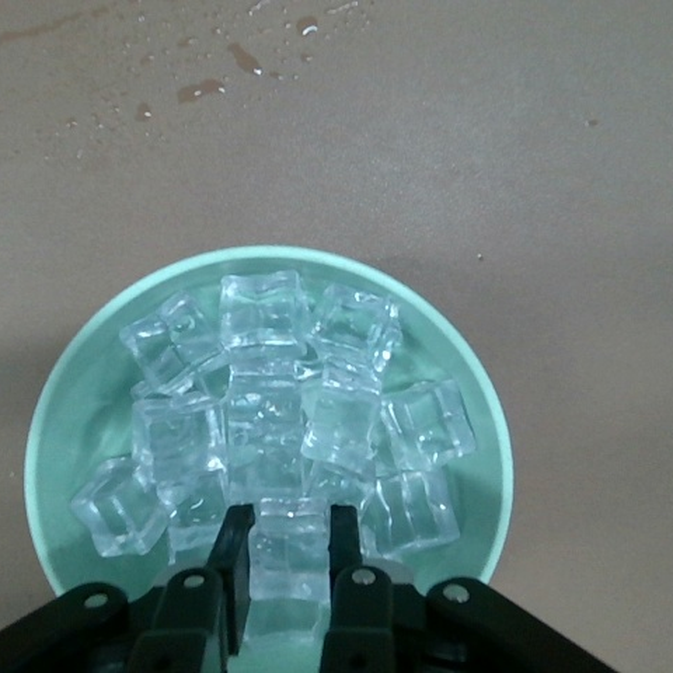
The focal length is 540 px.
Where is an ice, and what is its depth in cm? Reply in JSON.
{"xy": [122, 515], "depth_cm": 16.5}
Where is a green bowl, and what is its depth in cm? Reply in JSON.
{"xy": [82, 414], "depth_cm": 15.7}
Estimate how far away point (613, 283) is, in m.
0.200
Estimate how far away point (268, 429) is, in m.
0.165
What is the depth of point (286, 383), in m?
0.165
